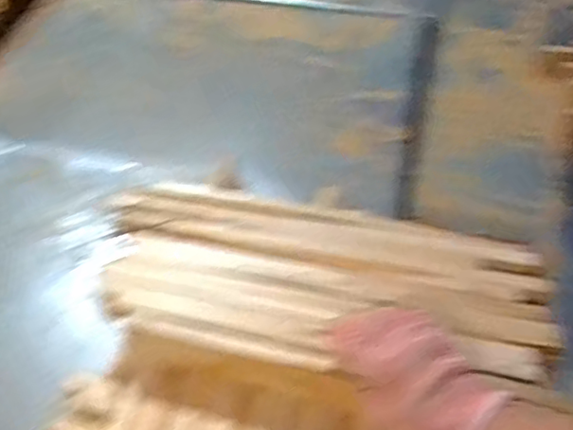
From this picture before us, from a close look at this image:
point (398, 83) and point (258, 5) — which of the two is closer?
point (398, 83)

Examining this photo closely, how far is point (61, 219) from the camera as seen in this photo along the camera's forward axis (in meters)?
1.069

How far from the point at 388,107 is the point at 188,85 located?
0.446 metres

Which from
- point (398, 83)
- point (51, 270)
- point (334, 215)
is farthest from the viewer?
point (398, 83)

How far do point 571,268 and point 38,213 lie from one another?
0.995 metres

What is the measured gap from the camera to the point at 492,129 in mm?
1216

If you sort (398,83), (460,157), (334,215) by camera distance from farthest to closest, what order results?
(398,83) > (460,157) > (334,215)

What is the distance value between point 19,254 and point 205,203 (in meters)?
0.453

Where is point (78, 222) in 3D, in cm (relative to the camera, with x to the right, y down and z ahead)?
(-37.4, 1.3, 106.1)

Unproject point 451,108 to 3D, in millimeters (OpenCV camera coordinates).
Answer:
(337, -219, 1260)

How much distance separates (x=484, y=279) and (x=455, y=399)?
0.652 feet

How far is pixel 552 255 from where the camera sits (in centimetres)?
115.6

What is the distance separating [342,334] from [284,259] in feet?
0.489

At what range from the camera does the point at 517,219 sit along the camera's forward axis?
1160 millimetres

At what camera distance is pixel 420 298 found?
0.681 meters

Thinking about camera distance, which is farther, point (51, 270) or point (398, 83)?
point (398, 83)

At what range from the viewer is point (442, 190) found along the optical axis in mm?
1238

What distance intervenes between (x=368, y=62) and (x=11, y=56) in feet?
2.950

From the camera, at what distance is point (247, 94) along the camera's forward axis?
4.178 ft

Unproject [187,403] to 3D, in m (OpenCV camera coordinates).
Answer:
(-0.109, 0.205, 0.653)

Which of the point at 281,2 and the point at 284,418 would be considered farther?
the point at 281,2

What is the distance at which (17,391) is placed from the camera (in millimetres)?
820

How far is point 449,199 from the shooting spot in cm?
123.5
